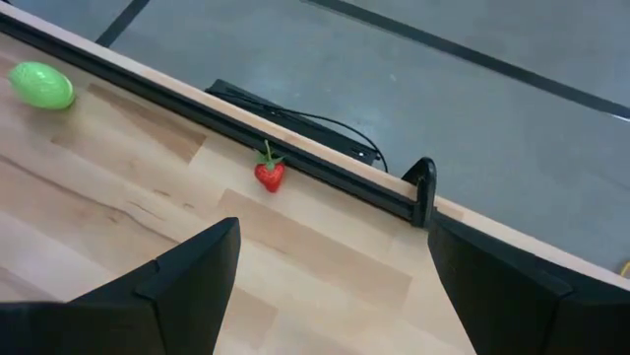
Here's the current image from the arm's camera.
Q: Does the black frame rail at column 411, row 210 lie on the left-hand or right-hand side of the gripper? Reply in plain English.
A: Right, no doubt.
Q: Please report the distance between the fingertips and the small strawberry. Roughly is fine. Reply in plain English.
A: Around 243 millimetres to the small strawberry.
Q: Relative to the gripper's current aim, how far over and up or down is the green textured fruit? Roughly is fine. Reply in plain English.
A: Roughly 311 millimetres left and 26 millimetres up.
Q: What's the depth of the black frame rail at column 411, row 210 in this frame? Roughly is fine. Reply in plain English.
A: That's 342 millimetres.
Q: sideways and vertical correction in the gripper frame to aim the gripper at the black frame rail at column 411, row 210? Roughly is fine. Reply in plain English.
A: Move the gripper 93 millimetres right and 98 millimetres down.
